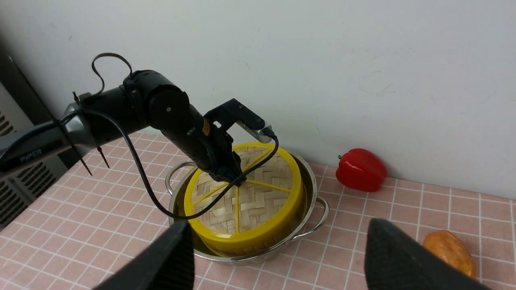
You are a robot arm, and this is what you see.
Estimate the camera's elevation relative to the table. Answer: 57.2 centimeters
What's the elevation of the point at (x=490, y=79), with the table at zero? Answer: 23.2 centimeters
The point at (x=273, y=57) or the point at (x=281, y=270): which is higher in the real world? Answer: The point at (x=273, y=57)
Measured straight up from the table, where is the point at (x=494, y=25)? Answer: 31.4 centimeters
